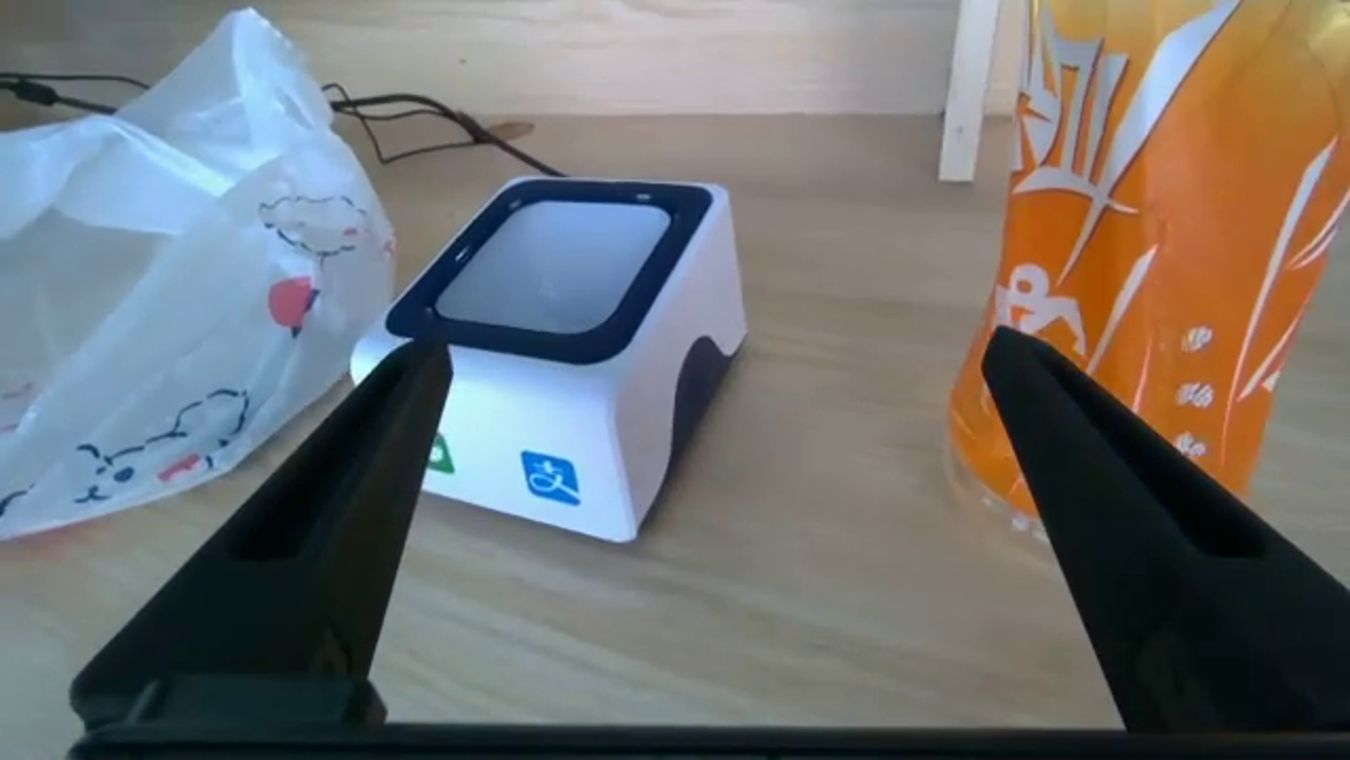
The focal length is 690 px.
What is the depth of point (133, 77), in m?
0.676
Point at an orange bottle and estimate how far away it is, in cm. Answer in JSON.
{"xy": [1178, 186], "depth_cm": 13.4}
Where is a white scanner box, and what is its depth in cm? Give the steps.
Location: (574, 296)
Edges: (465, 501), (638, 182)
Span in the image = √((638 − 465)² + (501 − 182)²) = 363 px
Actual span ≈ 12.9 cm
Distance = focal length × actual span ÷ span in the image = 690 × 12.9 ÷ 363 = 24.5 cm
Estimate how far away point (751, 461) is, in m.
0.242
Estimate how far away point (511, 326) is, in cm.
22.0
